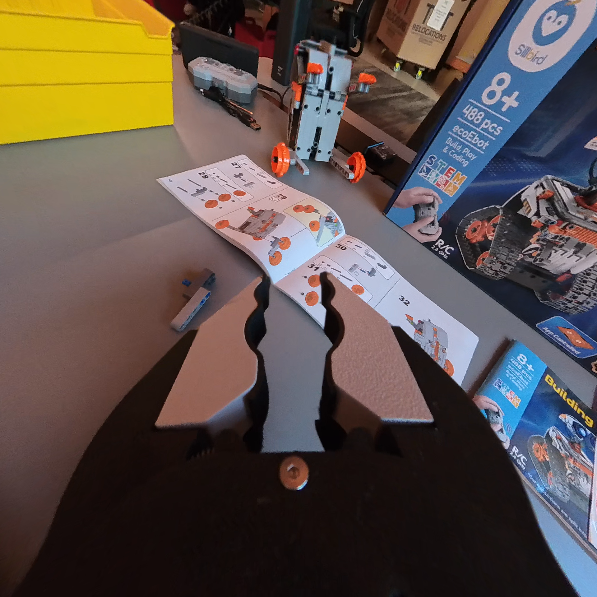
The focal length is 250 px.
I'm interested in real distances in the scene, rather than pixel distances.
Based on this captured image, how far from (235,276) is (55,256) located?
0.14 meters

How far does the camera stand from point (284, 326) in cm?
21.6

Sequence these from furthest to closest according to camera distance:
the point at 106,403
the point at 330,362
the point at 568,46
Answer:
1. the point at 568,46
2. the point at 106,403
3. the point at 330,362

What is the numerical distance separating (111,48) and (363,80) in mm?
260

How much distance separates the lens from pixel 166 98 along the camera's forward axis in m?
0.31

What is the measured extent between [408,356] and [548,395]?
26.6 centimetres

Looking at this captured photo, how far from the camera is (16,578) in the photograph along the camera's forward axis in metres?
0.11

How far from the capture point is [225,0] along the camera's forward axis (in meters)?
1.80

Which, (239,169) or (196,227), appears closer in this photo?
(196,227)

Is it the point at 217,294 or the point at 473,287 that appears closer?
the point at 217,294

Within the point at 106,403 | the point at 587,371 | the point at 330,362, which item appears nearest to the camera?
the point at 330,362

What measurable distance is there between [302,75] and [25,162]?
0.30m

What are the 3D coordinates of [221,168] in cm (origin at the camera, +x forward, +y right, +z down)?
(31.7, -9.7, -16.5)

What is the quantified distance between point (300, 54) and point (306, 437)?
40.7cm

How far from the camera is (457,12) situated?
3.66 meters

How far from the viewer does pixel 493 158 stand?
24.0cm

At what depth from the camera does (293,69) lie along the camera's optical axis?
32.1 centimetres

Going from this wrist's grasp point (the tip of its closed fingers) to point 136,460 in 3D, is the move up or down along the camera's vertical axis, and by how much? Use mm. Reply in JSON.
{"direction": "down", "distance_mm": 49}

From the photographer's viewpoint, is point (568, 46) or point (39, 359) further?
point (568, 46)

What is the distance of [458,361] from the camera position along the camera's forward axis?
0.24 metres

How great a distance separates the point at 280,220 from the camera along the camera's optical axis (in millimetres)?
268

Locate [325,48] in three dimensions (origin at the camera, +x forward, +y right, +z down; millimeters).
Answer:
(297, 32, -296)

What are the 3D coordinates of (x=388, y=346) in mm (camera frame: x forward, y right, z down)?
(86, 31, 16)

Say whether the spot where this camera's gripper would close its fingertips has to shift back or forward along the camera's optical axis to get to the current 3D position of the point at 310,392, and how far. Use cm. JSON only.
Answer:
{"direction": "forward", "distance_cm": 3.7}

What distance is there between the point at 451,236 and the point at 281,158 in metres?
0.23

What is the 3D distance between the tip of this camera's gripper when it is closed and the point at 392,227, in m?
0.24

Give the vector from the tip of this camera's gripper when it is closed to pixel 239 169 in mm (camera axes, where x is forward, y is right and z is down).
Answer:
(171, -75, -154)
